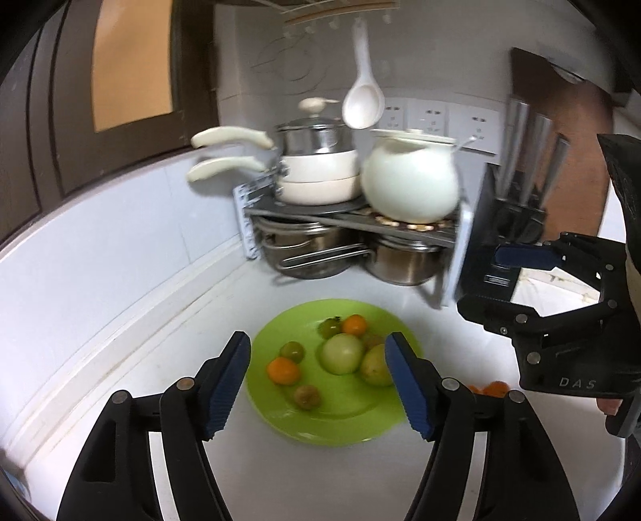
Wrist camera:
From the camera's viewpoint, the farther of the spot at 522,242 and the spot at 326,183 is the spot at 326,183.
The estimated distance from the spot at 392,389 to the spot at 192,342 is 29.1cm.
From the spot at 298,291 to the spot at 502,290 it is 34.8cm.
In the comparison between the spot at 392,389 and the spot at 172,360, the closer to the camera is the spot at 392,389.
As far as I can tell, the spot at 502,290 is 30.5cm from the camera.
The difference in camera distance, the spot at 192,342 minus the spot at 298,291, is -9.6cm.
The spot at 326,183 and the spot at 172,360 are 36.2cm apart.
